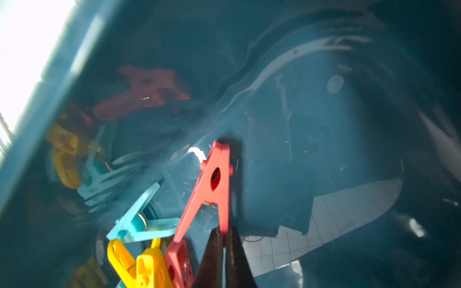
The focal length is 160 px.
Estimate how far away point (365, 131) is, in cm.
7.1
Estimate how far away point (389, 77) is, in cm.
6.4
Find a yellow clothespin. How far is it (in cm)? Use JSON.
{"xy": [143, 273], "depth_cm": 9.5}
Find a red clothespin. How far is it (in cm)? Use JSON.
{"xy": [210, 192], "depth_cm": 8.6}
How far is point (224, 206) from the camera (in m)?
0.09
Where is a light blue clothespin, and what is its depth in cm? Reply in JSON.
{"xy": [133, 229], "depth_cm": 10.5}
